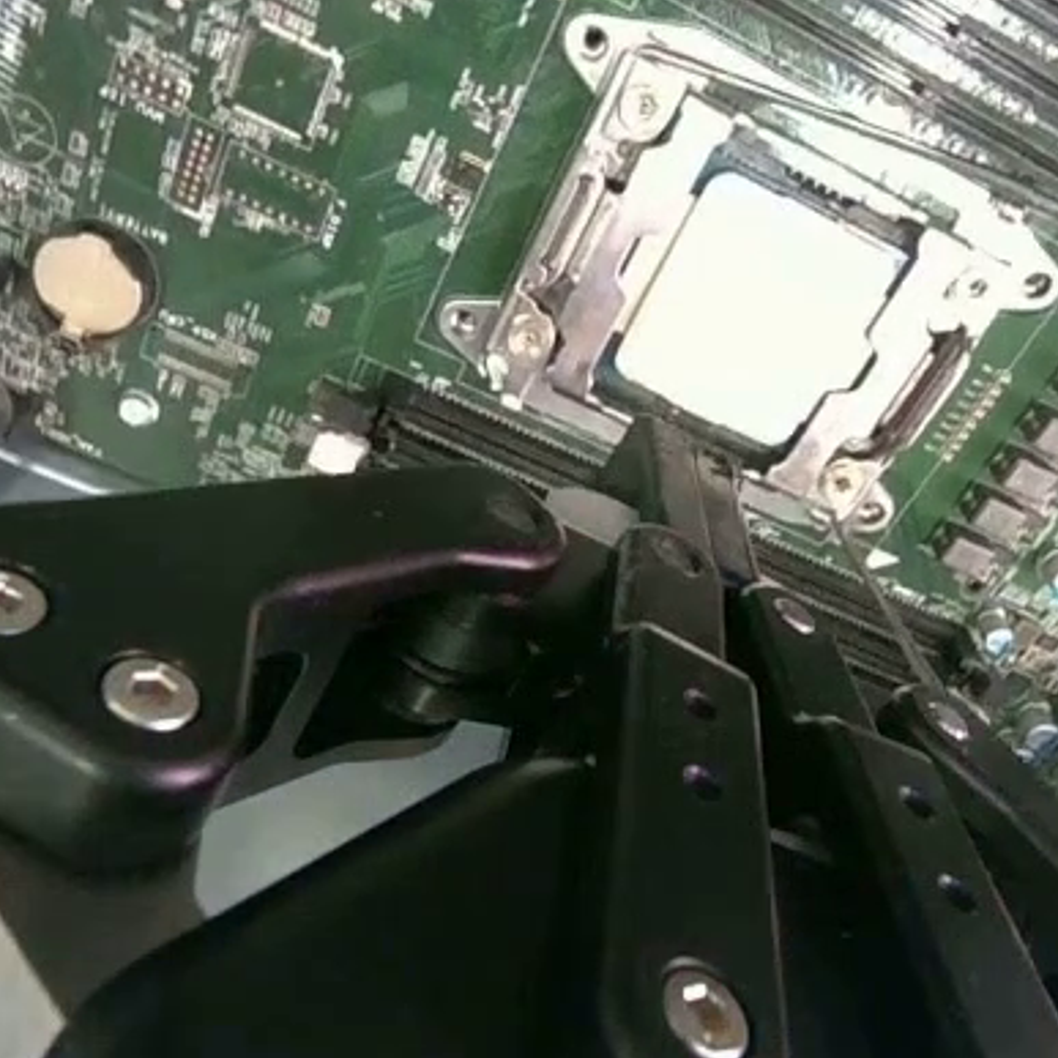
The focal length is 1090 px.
Input: Confirm or deny: the cpu is wider than 10 centimetres.
Output: no
